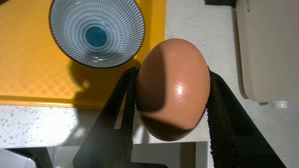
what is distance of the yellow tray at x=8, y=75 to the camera 23.1 cm.
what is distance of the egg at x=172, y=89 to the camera 9.9 cm.
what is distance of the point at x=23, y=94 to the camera 23.6 cm.
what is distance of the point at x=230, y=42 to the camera 39.4 cm.
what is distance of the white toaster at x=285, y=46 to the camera 28.9 cm.
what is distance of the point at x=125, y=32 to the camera 25.4 cm.
